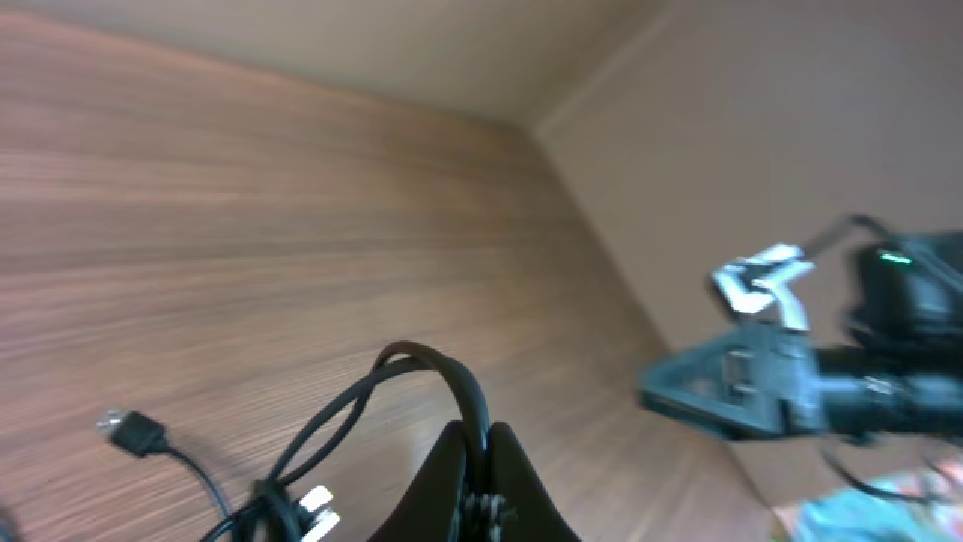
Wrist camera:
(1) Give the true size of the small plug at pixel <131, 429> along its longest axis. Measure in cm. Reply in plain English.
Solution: The physical length of the small plug at pixel <131, 429> comes to roughly 3.8 cm.
